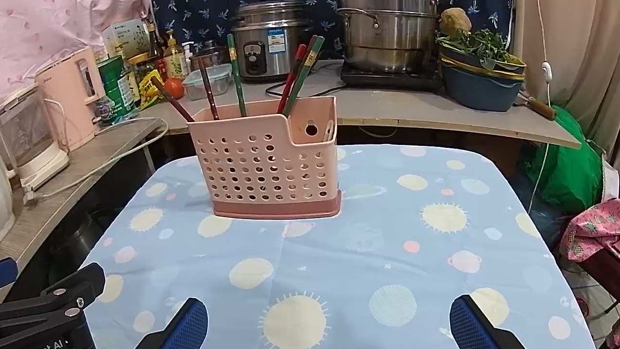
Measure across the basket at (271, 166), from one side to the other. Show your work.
Actual size ~ 15.9 cm
Edge pixels: (261, 101), (269, 219)
Size in the image = sqrt((269 - 261)**2 + (219 - 101)**2) = 118 px
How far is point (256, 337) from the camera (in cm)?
26.5
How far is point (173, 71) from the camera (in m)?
0.894
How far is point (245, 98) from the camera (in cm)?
74.5
